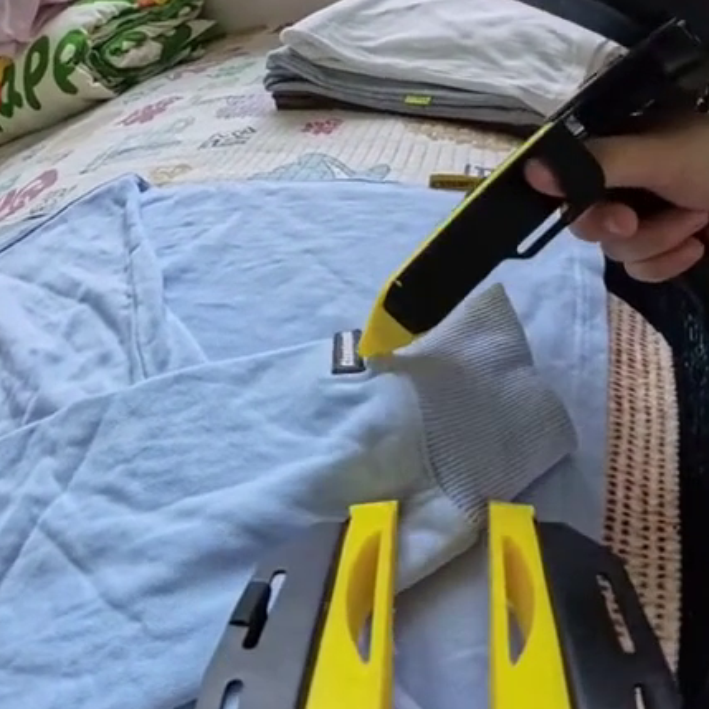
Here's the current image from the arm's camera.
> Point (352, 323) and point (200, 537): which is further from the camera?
point (352, 323)
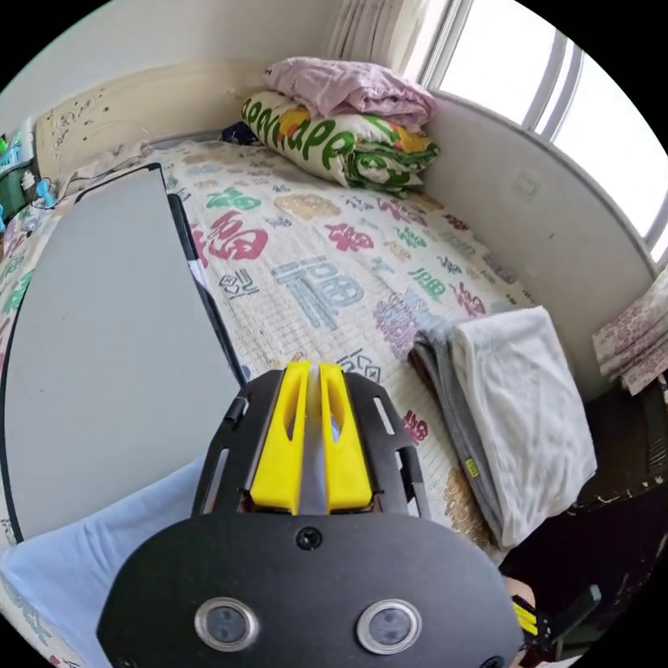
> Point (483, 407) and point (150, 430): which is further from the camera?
point (483, 407)
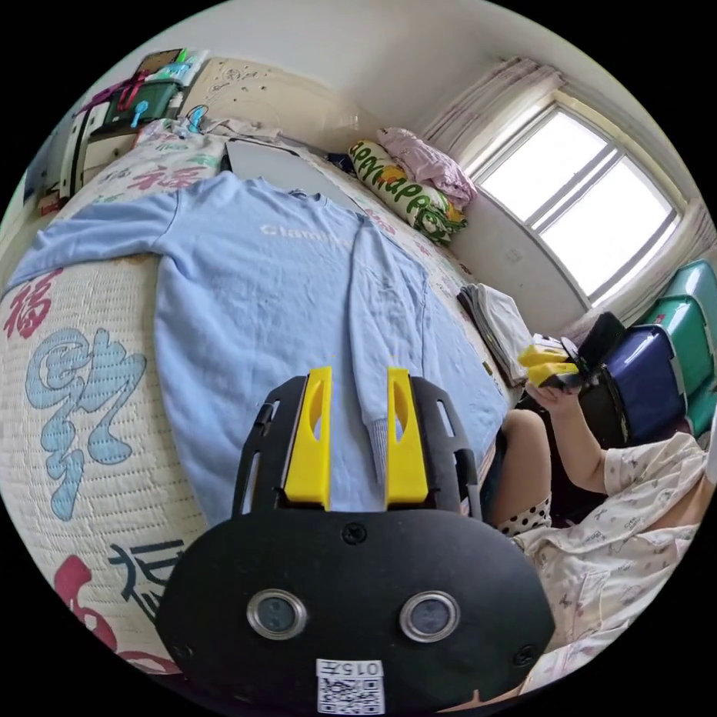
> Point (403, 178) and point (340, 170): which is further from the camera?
point (340, 170)
